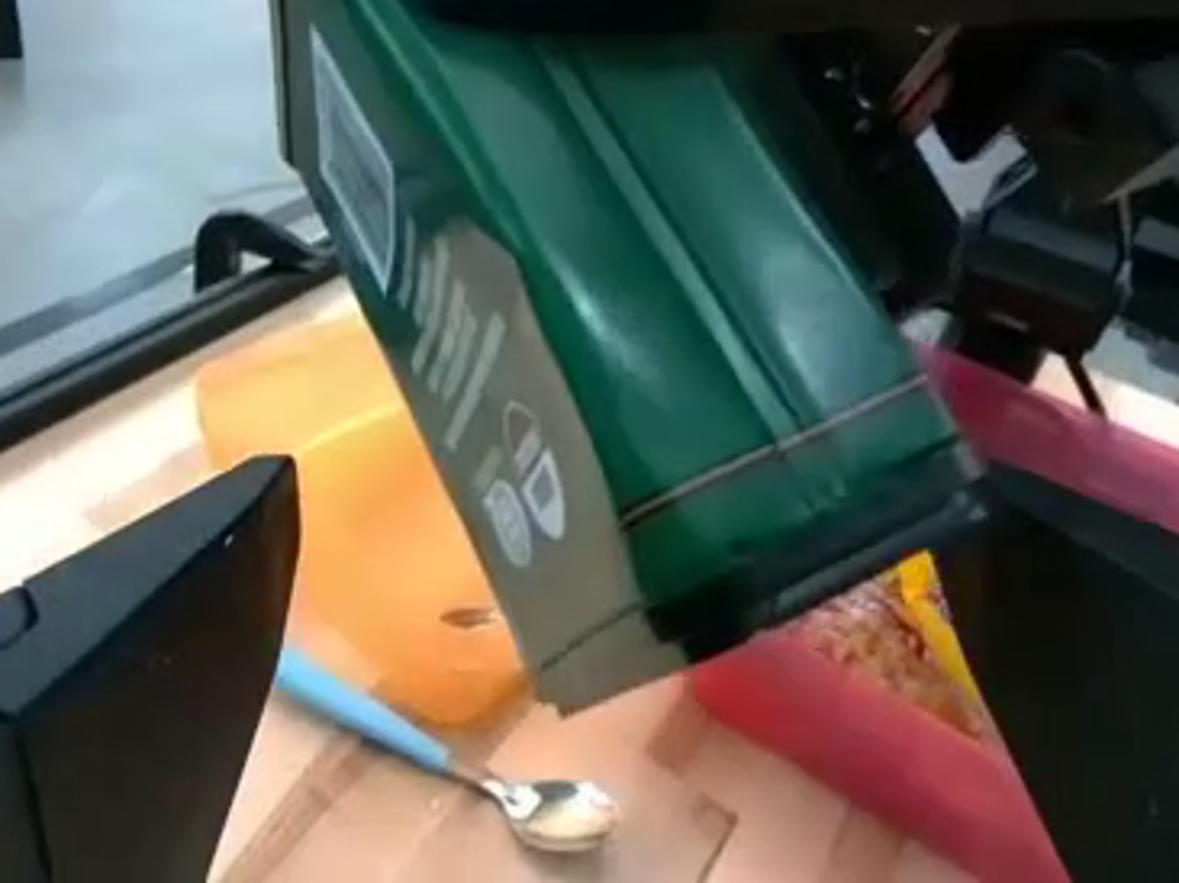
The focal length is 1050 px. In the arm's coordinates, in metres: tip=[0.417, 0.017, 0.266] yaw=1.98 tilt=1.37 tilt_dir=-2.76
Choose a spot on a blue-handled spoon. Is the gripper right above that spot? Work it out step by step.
Blue-handled spoon: pixel (562, 813)
Spot straight below the gripper: (620, 494)
Offset right in the picture ≈ 0.045 m (measured in the arm's xy plane; from this camera angle, the point appears left of the landing spot)
Offset up in the picture ≈ 0.140 m (measured in the arm's xy plane; from this camera angle, the point appears below the landing spot)
Picture right, in the arm's axes = (cos(yaw), sin(yaw)) = (cos(1.98), sin(1.98)) = (-0.398, 0.917)
Picture up, in the arm's axes = (-sin(yaw), cos(yaw)) = (-0.917, -0.398)
Move = offset right × picture right + offset up × picture up = 0.045 × (-0.398, 0.917) + 0.140 × (-0.917, -0.398) = (-0.146, -0.014) m
New position = tip + move = (0.417, 0.017) + (-0.146, -0.014) = (0.271, 0.003) m
Distance to move = √((-0.146)² + (-0.014)²) = 0.147 m
Lined up (within 0.02 m)? 0.147 ≥ 0.02, so no
